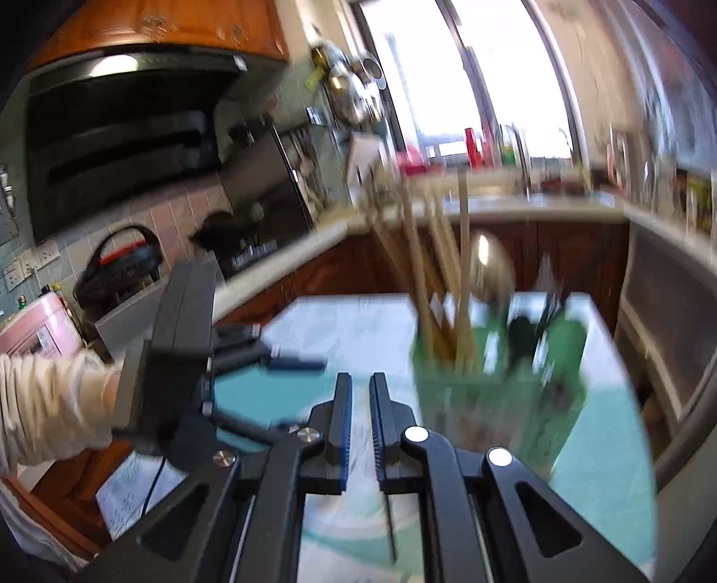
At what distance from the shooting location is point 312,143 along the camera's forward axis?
1.105 m

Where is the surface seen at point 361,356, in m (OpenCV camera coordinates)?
(0.003, 0.075, 0.429)

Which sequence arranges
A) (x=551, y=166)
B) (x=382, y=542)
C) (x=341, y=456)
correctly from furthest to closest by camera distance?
(x=551, y=166) > (x=382, y=542) > (x=341, y=456)

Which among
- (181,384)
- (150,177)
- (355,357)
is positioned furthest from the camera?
(150,177)

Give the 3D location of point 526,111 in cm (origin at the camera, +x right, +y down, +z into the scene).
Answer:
(94.5, -111.6, 103.6)

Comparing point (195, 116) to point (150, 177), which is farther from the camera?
point (195, 116)

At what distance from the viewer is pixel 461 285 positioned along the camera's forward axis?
184 millimetres

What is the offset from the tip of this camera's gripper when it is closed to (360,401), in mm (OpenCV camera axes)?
(-1, 82, 207)

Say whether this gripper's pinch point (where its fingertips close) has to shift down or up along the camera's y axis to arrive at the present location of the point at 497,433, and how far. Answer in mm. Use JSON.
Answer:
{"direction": "down", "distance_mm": 51}

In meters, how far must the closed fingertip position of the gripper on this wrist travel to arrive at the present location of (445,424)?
0.086

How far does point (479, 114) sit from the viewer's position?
1.167 metres

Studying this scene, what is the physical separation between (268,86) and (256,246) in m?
0.925

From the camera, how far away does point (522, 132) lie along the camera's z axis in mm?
1073

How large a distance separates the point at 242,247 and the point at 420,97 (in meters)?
1.361

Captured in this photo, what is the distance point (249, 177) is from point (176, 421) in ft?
3.725

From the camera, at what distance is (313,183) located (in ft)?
3.956

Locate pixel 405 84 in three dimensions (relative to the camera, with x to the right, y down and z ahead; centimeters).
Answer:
(28.1, -137.4, 124.9)

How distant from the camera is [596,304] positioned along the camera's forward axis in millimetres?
759

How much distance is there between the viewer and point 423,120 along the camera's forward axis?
1332 millimetres

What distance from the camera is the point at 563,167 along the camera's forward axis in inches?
40.01

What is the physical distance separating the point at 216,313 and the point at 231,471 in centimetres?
58.9

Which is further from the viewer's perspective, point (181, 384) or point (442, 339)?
point (442, 339)

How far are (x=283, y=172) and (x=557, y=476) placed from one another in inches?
43.16

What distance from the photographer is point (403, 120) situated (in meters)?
1.362

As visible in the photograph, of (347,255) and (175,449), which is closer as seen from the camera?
(175,449)

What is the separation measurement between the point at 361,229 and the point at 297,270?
13.72 inches

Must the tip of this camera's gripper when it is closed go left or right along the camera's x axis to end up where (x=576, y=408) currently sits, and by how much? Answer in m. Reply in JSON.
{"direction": "right", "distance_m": 0.142}
